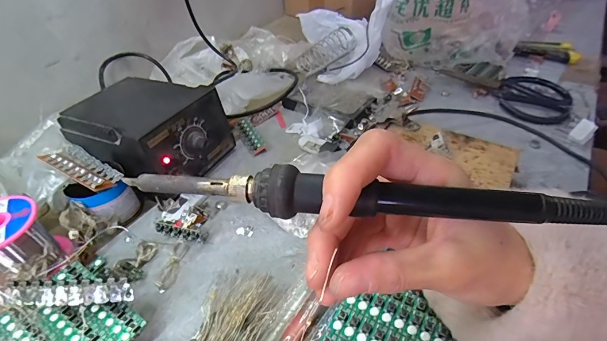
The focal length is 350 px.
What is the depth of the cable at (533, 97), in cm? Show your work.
Edge pixels: (493, 93), (570, 113)
Actual size ≈ 11.7 cm
Size in pixels = √((570 − 493)² + (113 − 93)²) = 80 px
Depth = focal length × actual size / size in pixels = 350 × 11.7 / 80 = 51.2 cm
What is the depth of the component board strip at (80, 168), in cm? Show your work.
Edge pixels: (37, 155), (122, 176)
Actual size ≈ 8.9 cm
Size in pixels = √((122 − 37)² + (176 − 155)²) = 88 px
Depth = focal length × actual size / size in pixels = 350 × 8.9 / 88 = 35.4 cm
